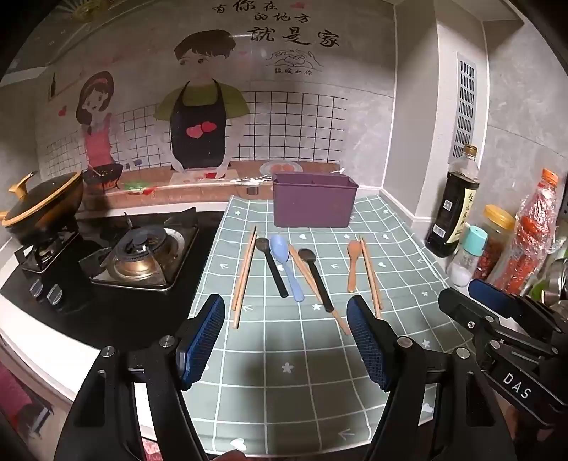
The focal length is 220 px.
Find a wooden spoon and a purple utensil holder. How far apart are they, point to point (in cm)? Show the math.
Wooden spoon: pixel (354, 248), depth ~ 42.7 cm
Purple utensil holder: pixel (306, 199), depth ~ 46.2 cm
Gap across the image ~ 14.1 cm
Depth gap = 46.2 - 42.7 = 3.5 cm
Total distance = sqrt(gap across the image**2 + depth gap**2) = sqrt(14.1**2 + 3.5**2) = 14.5 cm
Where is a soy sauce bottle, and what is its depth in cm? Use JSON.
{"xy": [462, 184], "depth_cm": 32.5}
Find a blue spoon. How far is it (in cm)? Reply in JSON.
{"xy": [279, 245], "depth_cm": 41.0}
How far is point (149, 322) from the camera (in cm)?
25.4
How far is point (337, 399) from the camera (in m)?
0.185
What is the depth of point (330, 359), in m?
0.233
